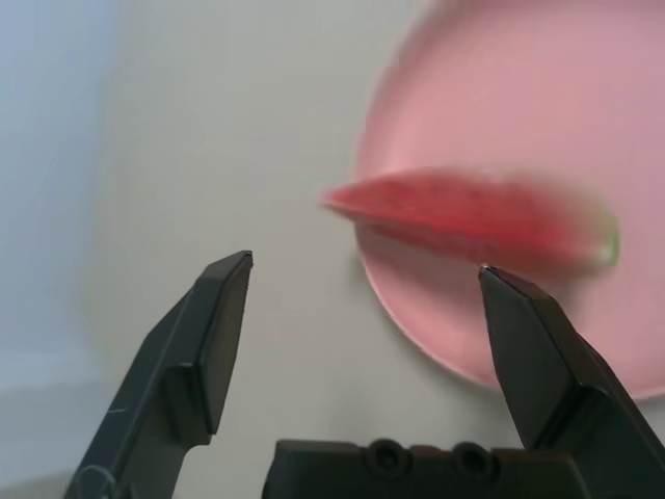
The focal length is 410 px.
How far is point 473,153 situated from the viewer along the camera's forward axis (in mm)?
187

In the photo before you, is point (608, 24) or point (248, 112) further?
point (248, 112)

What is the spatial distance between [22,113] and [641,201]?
61.2 cm

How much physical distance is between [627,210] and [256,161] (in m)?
0.237

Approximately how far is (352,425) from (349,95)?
19.0 centimetres

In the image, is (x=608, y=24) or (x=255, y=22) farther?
(x=255, y=22)

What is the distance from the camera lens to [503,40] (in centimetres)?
17.7

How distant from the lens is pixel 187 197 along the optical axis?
1.266 ft

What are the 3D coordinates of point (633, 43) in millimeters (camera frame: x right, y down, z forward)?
(109, -76, 148)

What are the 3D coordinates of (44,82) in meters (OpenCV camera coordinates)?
(-0.352, -0.207, 0.497)

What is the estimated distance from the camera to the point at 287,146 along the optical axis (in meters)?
0.283

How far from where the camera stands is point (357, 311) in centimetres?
23.0

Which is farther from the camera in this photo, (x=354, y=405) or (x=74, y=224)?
(x=74, y=224)

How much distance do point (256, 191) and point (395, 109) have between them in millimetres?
136

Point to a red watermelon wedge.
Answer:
[473,219]

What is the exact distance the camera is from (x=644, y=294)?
0.139 meters

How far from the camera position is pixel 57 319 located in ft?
1.786

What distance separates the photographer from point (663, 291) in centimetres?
13.3
